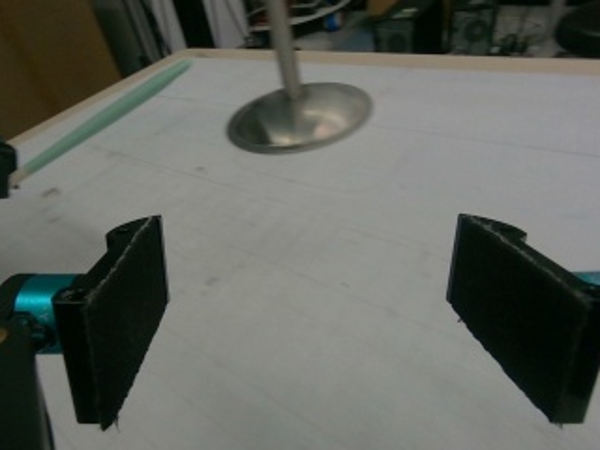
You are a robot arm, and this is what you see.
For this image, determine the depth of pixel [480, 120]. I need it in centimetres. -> It's roughly 34.7 centimetres from the lens.
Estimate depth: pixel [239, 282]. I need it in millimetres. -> I'd say 250 millimetres.
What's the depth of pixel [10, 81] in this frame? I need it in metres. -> 1.570 metres, roughly.
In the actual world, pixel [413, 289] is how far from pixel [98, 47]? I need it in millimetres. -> 2018 millimetres
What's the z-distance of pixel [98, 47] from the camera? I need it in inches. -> The camera is 69.9 inches from pixel [98, 47].
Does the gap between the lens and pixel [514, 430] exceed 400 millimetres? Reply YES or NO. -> NO
